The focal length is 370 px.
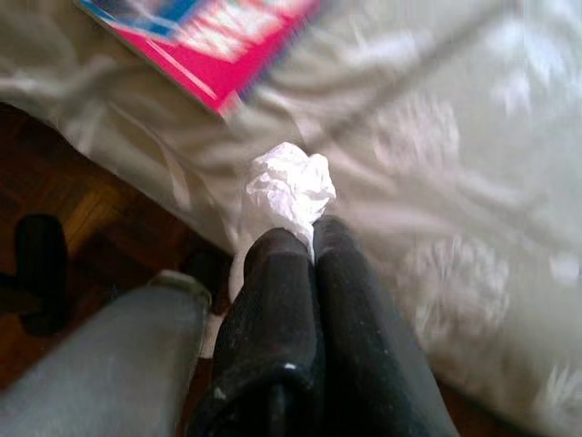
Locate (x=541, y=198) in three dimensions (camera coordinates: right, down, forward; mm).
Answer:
(177, -12, 252)

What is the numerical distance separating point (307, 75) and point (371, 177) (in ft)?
0.26

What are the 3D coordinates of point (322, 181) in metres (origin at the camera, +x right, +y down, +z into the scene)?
(0.010, -0.010, 0.106)

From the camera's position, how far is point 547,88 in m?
0.25

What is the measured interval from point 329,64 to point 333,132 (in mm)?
42

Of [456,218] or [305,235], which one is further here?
[456,218]

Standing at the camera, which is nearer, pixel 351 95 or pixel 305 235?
pixel 305 235

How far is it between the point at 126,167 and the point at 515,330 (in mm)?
320

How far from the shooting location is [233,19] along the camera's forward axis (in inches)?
8.36

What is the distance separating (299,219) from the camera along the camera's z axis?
8.9 centimetres

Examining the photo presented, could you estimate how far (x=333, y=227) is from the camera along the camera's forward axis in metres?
0.09

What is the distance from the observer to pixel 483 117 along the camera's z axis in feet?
0.80

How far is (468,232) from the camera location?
252 mm

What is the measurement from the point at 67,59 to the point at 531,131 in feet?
1.01

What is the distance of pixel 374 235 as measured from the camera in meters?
0.26

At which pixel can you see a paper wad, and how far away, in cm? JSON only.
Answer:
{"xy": [289, 188], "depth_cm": 9.8}

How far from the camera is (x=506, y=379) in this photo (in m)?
0.30

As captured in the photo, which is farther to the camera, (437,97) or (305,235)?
(437,97)
